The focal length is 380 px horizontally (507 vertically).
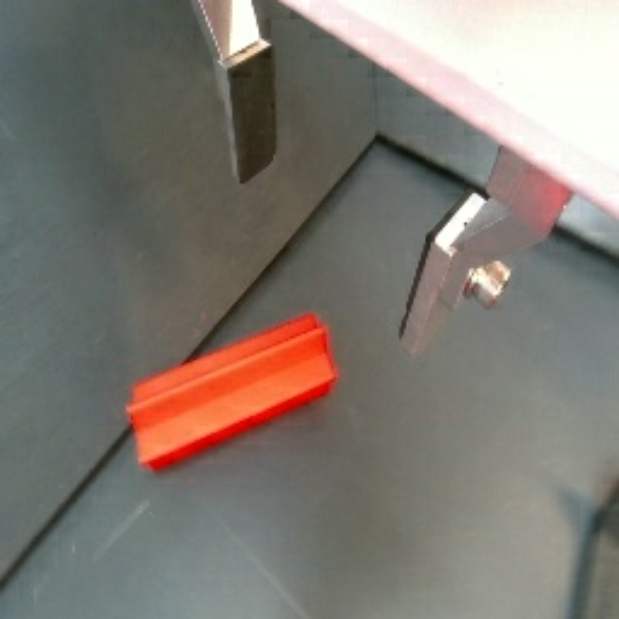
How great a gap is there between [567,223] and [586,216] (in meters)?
0.011

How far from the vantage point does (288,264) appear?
26.3 centimetres

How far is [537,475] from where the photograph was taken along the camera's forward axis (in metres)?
0.192

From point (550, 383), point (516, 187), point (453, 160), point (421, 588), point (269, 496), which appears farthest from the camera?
point (453, 160)

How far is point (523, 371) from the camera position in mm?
221

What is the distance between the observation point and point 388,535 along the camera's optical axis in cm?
18.0

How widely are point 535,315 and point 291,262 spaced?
0.161m

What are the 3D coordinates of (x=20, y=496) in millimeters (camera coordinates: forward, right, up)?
(173, -130, -64)

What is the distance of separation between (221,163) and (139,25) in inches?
2.74

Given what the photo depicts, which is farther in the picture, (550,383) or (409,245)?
(409,245)

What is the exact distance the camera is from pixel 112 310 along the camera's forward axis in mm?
197

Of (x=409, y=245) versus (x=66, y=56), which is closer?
(x=66, y=56)

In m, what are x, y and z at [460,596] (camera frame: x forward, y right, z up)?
(0.168, 0.071, -0.095)

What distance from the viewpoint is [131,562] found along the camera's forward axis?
0.176m

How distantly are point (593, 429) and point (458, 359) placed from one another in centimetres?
7.4

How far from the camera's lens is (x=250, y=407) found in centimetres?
18.9

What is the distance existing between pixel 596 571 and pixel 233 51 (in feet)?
0.721

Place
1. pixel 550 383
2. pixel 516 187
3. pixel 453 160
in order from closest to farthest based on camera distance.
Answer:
pixel 516 187 < pixel 550 383 < pixel 453 160

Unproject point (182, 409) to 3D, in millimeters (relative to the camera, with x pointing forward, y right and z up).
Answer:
(186, -59, -36)

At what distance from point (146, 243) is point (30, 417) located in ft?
0.275

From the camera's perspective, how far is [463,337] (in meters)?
0.233

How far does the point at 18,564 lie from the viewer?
17.5 cm

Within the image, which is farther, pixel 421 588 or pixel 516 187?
pixel 421 588
